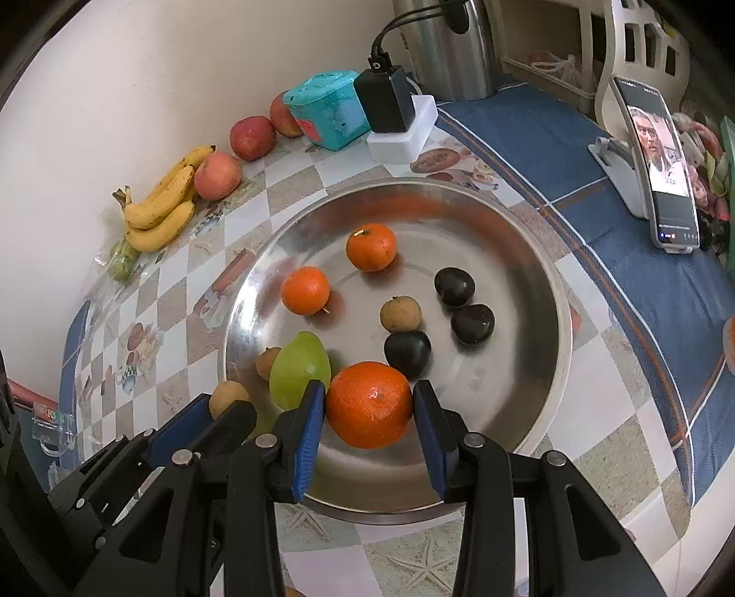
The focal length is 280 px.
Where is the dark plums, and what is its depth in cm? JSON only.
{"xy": [408, 352], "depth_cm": 15.8}
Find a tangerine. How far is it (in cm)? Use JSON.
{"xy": [369, 404], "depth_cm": 10.9}
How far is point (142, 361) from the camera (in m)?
0.276
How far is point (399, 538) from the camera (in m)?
0.133
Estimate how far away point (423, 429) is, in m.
0.096
